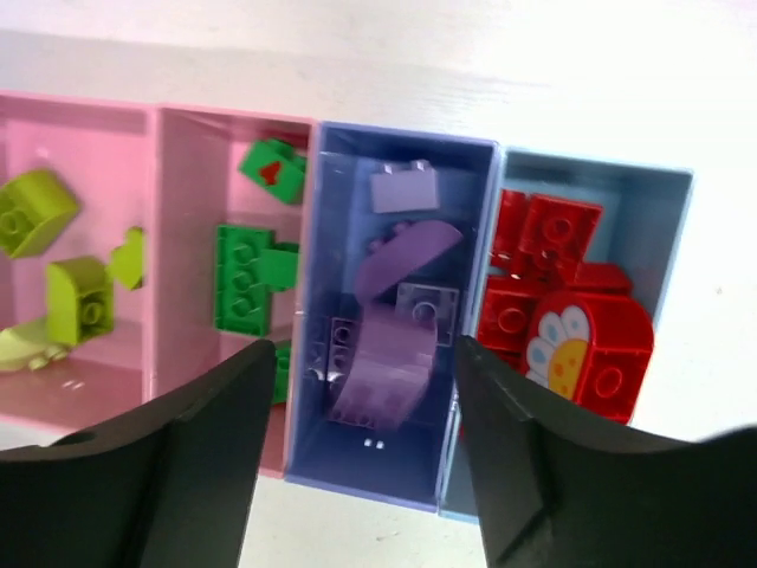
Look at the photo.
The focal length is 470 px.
Looking at the image, the green brick near (272, 165) is positioned relative to the purple-blue bin near (353, 449) in this vertical direction: up.
Side of the green brick near (272, 165) the gripper is on (as seen in the image): right
